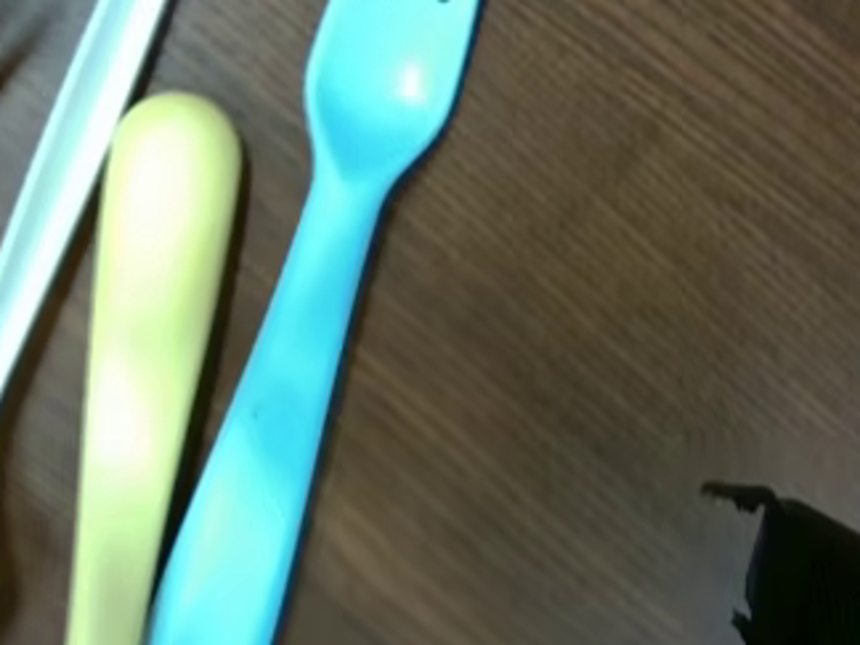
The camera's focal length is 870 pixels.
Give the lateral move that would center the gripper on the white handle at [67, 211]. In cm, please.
left: 4.7 centimetres

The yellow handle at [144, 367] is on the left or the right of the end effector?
left

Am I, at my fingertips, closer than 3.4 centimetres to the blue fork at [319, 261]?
no

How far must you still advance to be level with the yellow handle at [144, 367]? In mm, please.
about 50 millimetres

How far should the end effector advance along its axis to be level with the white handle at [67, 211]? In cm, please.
about 6.4 centimetres

